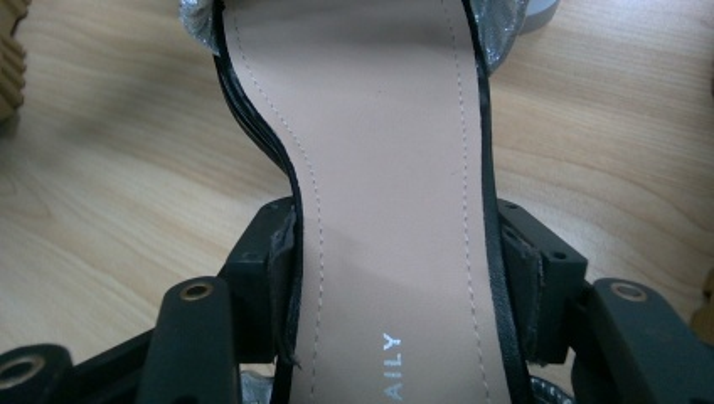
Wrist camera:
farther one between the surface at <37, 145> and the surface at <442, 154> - The surface at <37, 145>
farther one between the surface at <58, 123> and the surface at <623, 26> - The surface at <58, 123>
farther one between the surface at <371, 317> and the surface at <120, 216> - The surface at <120, 216>
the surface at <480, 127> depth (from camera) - 8.8 centimetres
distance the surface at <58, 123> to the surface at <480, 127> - 29.3 centimetres
